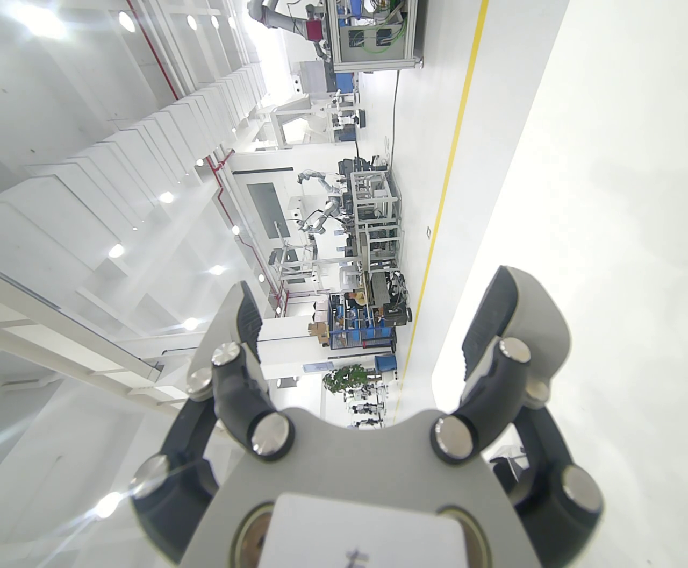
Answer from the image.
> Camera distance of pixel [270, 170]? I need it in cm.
586.4cm
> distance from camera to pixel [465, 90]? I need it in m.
1.802m
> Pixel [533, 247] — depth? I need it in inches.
11.8in
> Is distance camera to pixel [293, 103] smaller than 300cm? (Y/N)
N
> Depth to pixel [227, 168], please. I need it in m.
5.584m
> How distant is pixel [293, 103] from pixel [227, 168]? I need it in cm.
212.1cm
